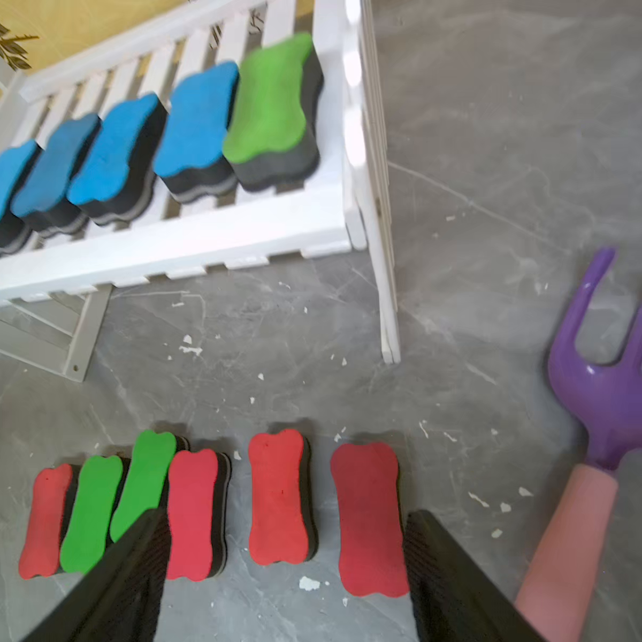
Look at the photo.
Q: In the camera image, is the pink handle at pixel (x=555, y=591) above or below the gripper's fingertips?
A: below
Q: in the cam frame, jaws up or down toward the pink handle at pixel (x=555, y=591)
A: down
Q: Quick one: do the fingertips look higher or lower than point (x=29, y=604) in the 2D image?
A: higher
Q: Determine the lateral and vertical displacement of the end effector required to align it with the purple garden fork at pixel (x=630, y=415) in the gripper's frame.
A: 18.1 centimetres right, 3.5 centimetres down
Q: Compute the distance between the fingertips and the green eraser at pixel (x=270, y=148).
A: 13.0 centimetres
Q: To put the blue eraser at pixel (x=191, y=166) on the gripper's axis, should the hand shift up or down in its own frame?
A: up
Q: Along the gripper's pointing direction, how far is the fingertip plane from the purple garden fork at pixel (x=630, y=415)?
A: 8.6 centimetres
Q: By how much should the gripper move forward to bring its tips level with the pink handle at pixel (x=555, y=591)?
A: 3.5 centimetres
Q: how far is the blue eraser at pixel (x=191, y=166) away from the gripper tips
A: 14.2 centimetres
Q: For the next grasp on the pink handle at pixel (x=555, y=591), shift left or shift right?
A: right
